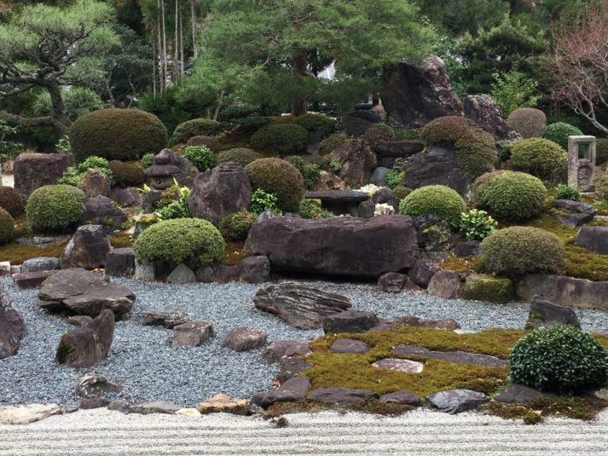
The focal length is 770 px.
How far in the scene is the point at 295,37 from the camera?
16.7 m

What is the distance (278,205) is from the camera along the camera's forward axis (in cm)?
1365

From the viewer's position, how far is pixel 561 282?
10.6 m

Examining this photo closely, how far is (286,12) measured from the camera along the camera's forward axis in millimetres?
16904

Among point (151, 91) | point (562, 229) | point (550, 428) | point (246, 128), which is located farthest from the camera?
point (151, 91)

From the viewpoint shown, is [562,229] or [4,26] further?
[4,26]

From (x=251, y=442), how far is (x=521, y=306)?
570 cm

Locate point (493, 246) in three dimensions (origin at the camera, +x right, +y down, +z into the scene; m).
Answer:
(2.61, 0.25, 10.83)

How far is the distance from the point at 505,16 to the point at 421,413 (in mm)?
19664

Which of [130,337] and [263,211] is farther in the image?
[263,211]

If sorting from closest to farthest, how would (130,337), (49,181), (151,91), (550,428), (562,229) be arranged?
(550,428) → (130,337) → (562,229) → (49,181) → (151,91)

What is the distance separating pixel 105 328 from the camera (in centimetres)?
808

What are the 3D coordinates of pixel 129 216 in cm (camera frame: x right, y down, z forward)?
(-321, -21, 1417)

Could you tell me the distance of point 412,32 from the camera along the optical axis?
57.0 feet

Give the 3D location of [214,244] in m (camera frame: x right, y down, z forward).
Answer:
(-1.36, 0.24, 11.73)

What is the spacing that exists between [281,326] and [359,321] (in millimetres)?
974

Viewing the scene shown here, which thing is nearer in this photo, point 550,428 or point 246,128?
point 550,428

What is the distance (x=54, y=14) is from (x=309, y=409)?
1453 cm

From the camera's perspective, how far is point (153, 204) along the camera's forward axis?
14.3 m

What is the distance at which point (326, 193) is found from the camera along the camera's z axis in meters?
14.2

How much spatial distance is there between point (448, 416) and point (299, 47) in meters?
12.4

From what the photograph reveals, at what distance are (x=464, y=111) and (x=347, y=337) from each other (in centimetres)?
1021

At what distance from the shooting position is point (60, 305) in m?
9.56
